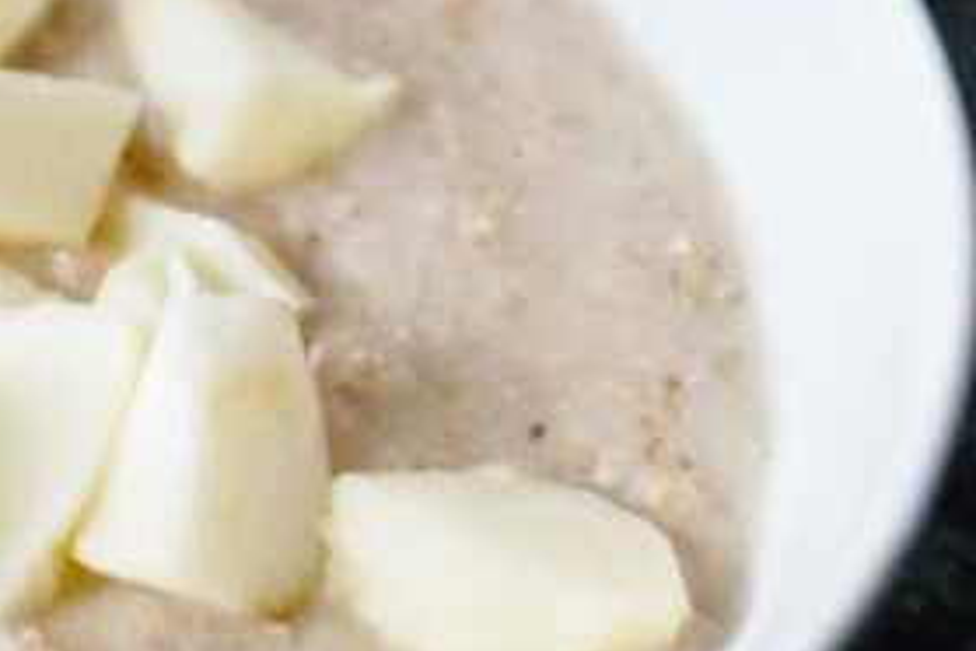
the chopped apple piece at pixel (215, 453) estimated length (millimetres):
22
